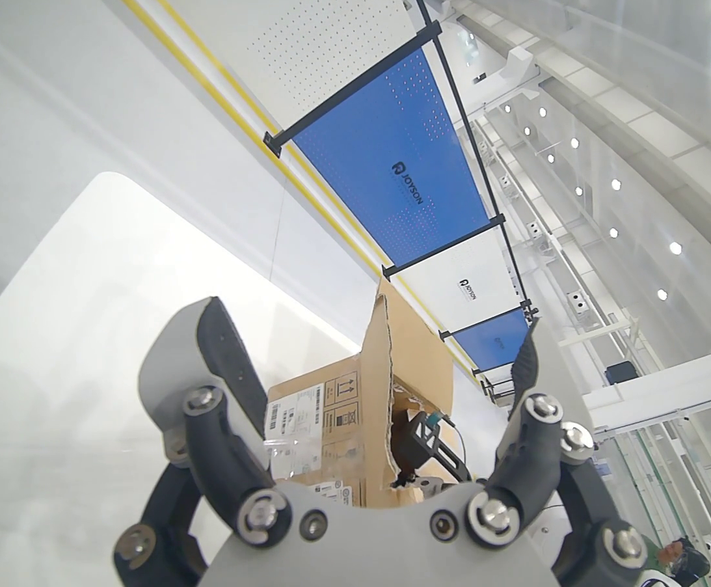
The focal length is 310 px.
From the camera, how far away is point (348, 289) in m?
2.285

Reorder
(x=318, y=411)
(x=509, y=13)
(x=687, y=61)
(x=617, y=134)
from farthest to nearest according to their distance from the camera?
(x=509, y=13) > (x=617, y=134) > (x=687, y=61) > (x=318, y=411)

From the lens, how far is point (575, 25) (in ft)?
24.970

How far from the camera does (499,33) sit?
9075mm

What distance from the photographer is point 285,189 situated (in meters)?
2.073

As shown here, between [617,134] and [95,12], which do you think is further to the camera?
[617,134]

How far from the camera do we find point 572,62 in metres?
8.377

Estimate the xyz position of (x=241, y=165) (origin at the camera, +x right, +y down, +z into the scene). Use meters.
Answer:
(-0.620, -0.697, 1.750)

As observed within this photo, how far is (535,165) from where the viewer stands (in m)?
9.044

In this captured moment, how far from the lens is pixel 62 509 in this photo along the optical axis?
226 millimetres

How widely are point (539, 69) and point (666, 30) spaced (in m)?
4.258

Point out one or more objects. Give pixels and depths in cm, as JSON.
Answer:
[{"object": "box", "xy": [321, 418], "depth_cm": 35.8}]

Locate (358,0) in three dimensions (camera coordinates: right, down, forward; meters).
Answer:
(0.006, -1.430, 1.504)

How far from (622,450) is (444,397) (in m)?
8.999

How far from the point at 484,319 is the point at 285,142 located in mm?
2886

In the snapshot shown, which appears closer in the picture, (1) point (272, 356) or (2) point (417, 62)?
(1) point (272, 356)

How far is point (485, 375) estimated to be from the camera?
5069 mm

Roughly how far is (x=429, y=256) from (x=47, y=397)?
2.760 meters
